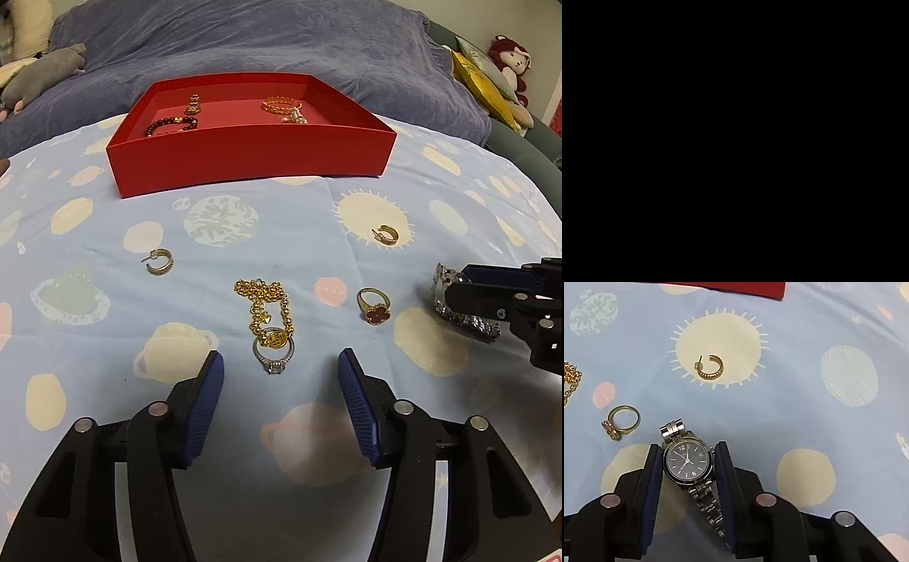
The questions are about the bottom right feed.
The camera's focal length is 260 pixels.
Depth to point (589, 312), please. 190 mm
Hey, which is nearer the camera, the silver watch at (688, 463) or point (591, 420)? The silver watch at (688, 463)
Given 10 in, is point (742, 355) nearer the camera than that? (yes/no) Yes
